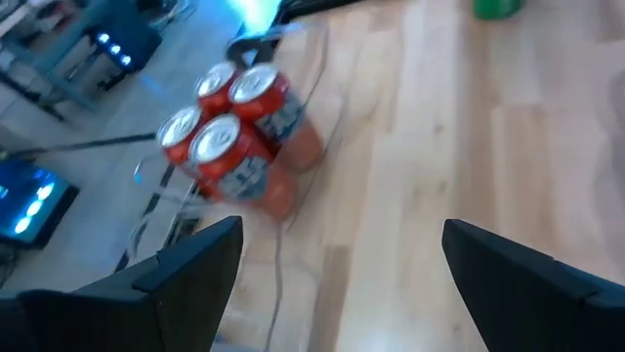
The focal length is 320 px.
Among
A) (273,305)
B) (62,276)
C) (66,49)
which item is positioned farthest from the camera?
(66,49)

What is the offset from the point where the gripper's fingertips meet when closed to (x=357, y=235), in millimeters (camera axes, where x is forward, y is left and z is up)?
(220, -34, -39)

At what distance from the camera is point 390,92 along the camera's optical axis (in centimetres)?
42.7

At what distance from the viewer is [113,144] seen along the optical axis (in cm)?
246.6

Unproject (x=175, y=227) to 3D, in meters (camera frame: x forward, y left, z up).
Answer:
(0.421, 0.187, -0.065)

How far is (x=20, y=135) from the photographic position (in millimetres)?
3302

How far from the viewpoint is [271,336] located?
0.305 meters

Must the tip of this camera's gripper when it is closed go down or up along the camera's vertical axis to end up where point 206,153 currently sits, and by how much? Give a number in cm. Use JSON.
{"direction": "up", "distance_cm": 4.3}

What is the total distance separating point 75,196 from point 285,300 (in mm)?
2595

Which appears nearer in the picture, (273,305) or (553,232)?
(553,232)

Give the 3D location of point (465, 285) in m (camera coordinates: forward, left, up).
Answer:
(0.094, -0.045, -0.032)

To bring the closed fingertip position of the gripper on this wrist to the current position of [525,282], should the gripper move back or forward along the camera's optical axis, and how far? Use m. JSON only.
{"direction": "back", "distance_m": 0.040}

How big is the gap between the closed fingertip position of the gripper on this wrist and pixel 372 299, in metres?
0.205

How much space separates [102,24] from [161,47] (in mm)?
534

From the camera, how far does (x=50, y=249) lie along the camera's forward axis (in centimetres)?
203.5

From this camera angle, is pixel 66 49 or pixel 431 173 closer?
pixel 431 173

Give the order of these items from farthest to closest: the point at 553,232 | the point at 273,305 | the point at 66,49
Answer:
1. the point at 66,49
2. the point at 273,305
3. the point at 553,232

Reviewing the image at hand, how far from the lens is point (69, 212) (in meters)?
2.178

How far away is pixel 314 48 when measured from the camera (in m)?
0.557

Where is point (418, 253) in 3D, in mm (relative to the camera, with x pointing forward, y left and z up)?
(296, -97, -70)

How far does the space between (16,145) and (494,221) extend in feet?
14.299

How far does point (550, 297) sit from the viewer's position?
6.4cm

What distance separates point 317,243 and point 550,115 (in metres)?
0.274

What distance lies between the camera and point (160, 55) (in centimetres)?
307.0

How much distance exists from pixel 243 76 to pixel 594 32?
398 millimetres

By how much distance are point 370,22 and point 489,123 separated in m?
0.298
